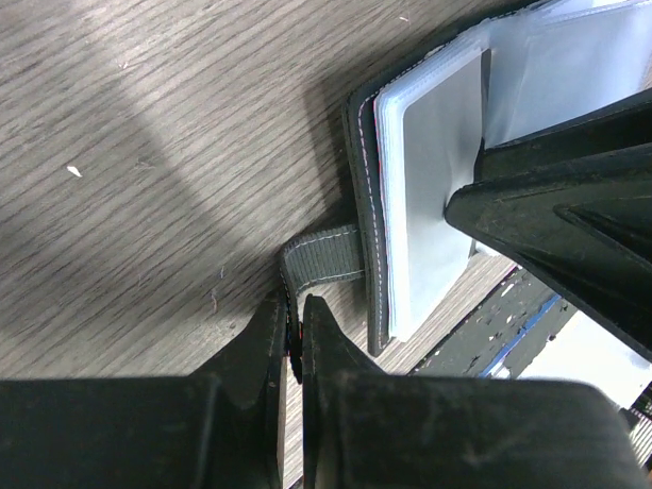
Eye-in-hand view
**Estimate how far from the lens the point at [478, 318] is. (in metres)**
~0.255 m

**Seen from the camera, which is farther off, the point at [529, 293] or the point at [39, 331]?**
the point at [529, 293]

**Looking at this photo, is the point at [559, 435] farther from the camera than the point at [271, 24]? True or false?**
false

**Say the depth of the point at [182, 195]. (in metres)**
~0.115 m

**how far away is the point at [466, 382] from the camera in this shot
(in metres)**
~0.035 m

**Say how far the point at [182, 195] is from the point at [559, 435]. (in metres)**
~0.101 m

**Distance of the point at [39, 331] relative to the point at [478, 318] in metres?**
~0.213 m

